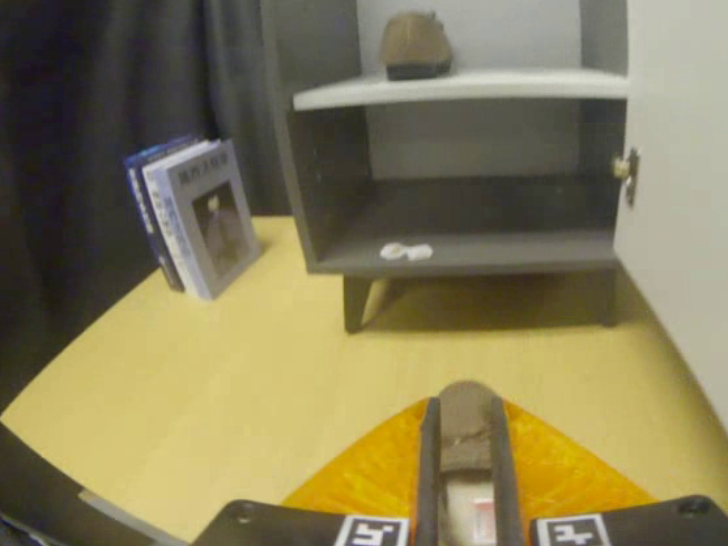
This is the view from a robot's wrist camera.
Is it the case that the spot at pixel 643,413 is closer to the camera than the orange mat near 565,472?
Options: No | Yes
No
